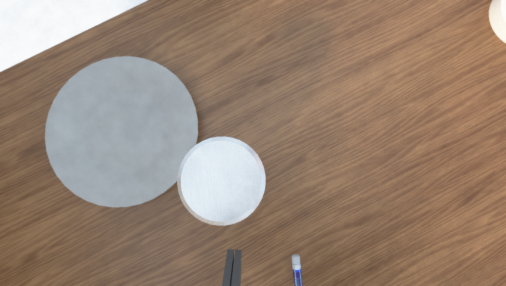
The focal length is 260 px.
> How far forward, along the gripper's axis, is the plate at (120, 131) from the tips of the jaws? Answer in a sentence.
The plate at (120, 131) is 192 millimeters ahead.
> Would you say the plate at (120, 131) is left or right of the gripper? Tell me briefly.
Left.
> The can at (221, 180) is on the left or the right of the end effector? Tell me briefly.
Looks like left.
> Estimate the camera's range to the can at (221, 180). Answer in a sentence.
The can at (221, 180) sits about 216 millimeters away.
